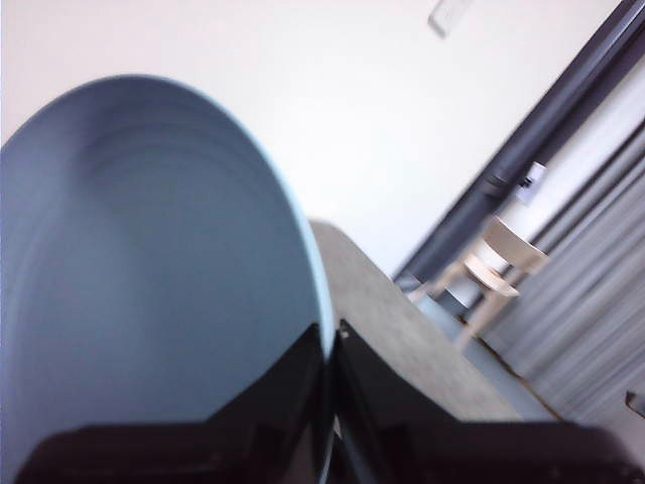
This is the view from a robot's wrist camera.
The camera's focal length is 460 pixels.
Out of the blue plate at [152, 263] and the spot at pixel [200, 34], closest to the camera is the blue plate at [152, 263].
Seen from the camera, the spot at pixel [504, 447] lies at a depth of 5.4 centimetres.
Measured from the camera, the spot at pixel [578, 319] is 299.9 centimetres away.
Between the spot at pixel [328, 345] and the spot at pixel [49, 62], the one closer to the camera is the spot at pixel [328, 345].
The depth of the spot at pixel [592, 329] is 297.1 centimetres.
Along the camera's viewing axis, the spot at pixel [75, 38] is 49.6 centimetres out.
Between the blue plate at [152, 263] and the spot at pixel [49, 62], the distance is 43.6 centimetres.
